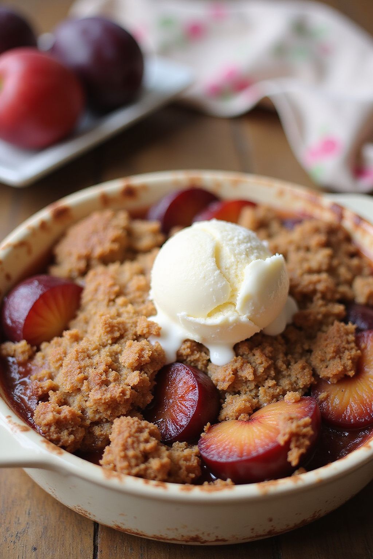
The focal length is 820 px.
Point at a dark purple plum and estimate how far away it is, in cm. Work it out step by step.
Pixel: (101, 60)
Opposite edges: (66, 19), (134, 98)
Size in the image = √((134 - 66)² + (98 - 19)²) = 104 px
True size ≈ 6.2 cm
Depth = focal length × true size / size in the image = 820 × 6.2 / 104 = 48.9 cm
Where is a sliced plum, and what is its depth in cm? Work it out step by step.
Pixel: (183, 403)
Opposite edges: (174, 441), (190, 367)
Size in the image = √((190 - 174)² + (441 - 367)²) = 76 px
True size ≈ 2.9 cm
Depth = focal length × true size / size in the image = 820 × 2.9 / 76 = 31.3 cm
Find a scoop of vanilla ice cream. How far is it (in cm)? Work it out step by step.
Pixel: (218, 289)
Opposite edges: (150, 296), (287, 281)
Size in the image = √((287 - 150)² + (296 - 281)²) = 138 px
True size ≈ 5.5 cm
Depth = focal length × true size / size in the image = 820 × 5.5 / 138 = 32.7 cm
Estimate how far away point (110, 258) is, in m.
0.368
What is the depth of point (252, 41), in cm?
55.0
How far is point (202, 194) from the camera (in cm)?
39.9
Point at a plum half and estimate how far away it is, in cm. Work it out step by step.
Pixel: (258, 442)
Opposite edges: (207, 464), (318, 415)
Size in the image = √((318 - 207)² + (464 - 415)²) = 121 px
True size ≈ 4.4 cm
Depth = focal length × true size / size in the image = 820 × 4.4 / 121 = 29.8 cm
